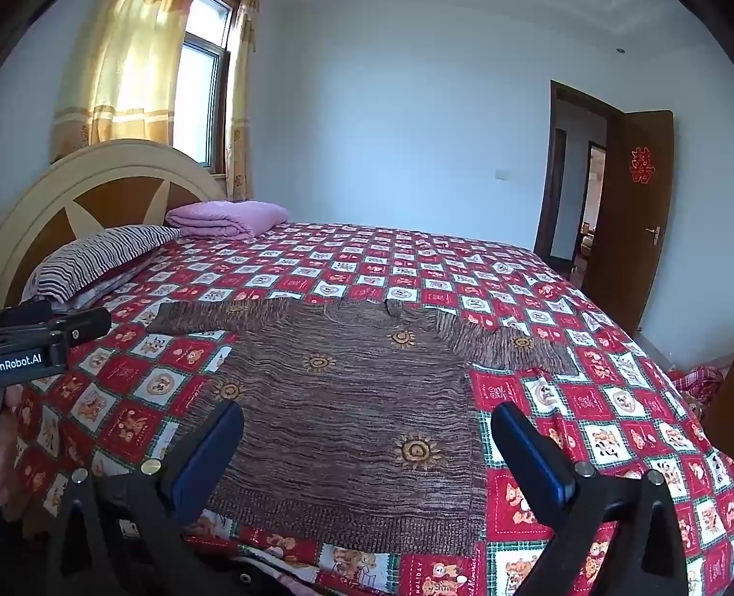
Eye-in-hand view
Measured from the camera, the spot at (162,120) is 107.1 centimetres away.
From the lens, the spot at (549,425) is about 34.8 centimetres away.
The estimated depth of the spot at (515,175) from the camera is 214.8 centimetres.
